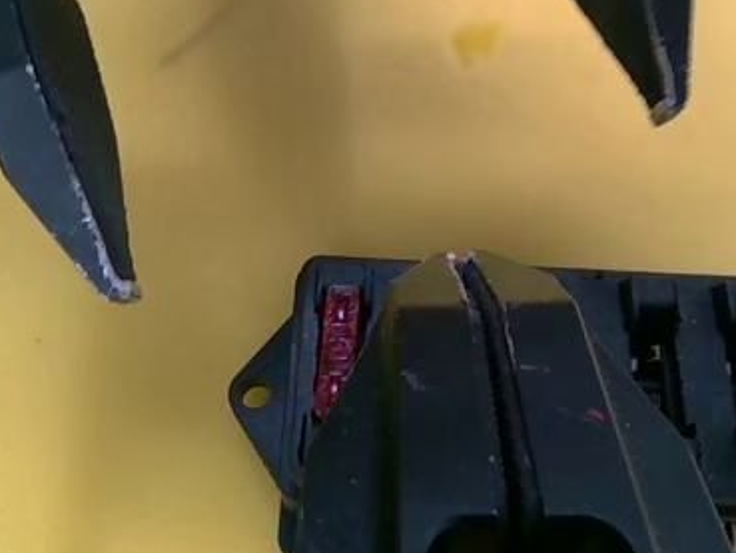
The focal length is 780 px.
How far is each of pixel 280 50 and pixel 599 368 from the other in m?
0.116

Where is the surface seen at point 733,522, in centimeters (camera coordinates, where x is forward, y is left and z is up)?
(11.8, -5.5, -3.7)

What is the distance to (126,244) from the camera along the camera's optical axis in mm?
102

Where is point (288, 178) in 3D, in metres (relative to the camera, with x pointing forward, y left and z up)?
(0.154, 0.015, 0.019)

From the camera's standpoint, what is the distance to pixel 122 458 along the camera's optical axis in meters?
0.133

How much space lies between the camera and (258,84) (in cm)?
16.2

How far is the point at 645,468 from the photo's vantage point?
0.064 m

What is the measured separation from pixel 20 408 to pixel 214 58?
0.077 metres

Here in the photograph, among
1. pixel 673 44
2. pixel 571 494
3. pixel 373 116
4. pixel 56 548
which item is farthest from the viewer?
pixel 373 116

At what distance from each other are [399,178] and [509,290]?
77mm

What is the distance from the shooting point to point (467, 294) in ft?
0.271

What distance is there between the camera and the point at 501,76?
0.540 ft

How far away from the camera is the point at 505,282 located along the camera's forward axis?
8.4cm

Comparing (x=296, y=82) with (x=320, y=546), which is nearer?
(x=320, y=546)

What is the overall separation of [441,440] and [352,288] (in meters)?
0.069

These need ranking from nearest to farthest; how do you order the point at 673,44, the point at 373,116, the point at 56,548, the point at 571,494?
1. the point at 571,494
2. the point at 673,44
3. the point at 56,548
4. the point at 373,116

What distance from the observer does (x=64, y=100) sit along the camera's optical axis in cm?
9.7

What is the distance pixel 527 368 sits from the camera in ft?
0.228

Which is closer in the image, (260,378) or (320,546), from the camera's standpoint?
(320,546)

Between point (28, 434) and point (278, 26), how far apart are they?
0.308 feet

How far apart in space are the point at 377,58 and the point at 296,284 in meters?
0.059

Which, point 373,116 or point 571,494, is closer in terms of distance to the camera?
point 571,494

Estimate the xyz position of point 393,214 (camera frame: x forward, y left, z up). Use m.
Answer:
(0.151, -0.005, 0.012)
